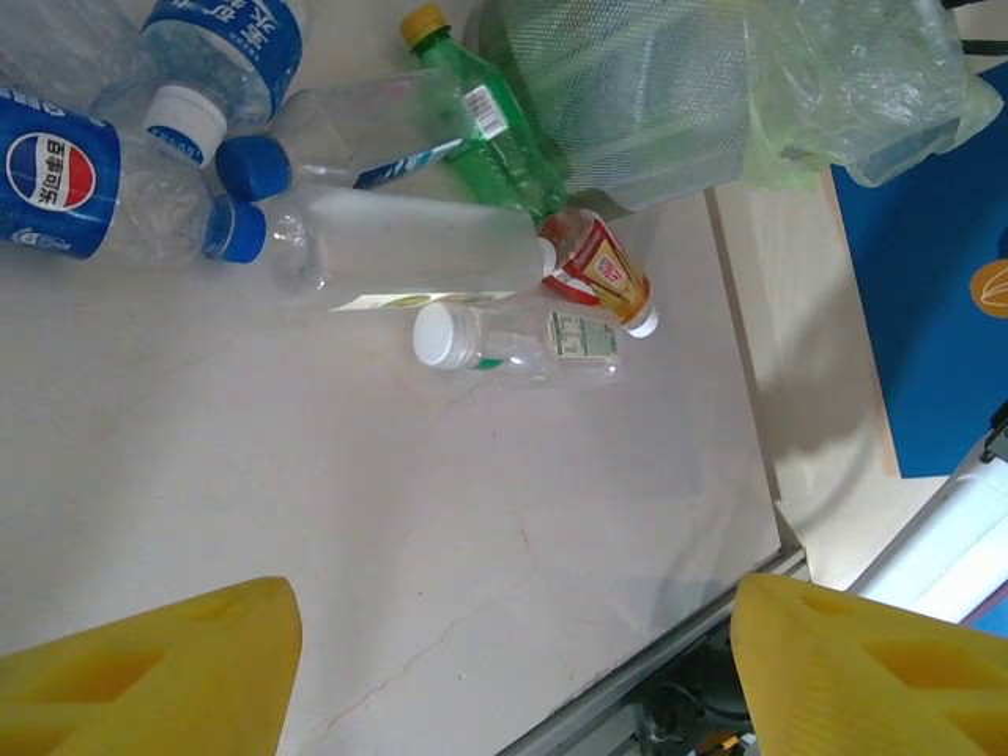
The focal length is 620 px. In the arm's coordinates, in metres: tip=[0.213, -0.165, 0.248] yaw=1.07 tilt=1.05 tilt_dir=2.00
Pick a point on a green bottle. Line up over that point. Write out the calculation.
Green bottle: pixel (501, 166)
Spot straight below the gripper: (98, 593)
Gap right in the image ≈ 0.180 m
Gap up in the image ≈ 0.273 m
Image right, in the arm's axes = (cos(yaw), sin(yaw)) = (cos(1.07), sin(1.07)) = (0.480, 0.877)
Image up, in the arm's axes = (-sin(yaw), cos(yaw)) = (-0.877, 0.480)
Move = gap right * image right + gap up * image up = 0.180 * (0.480, 0.877) + 0.273 * (-0.877, 0.480) = (-0.153, 0.289) m
Target = tip + move = (0.213, -0.165) + (-0.153, 0.289) = (0.060, 0.124) m
Length of the move = sqrt((-0.153)^2 + 0.289^2) = 0.327 m
Lined up to begin with (within 0.02 m)? 0.327 >= 0.02, so no
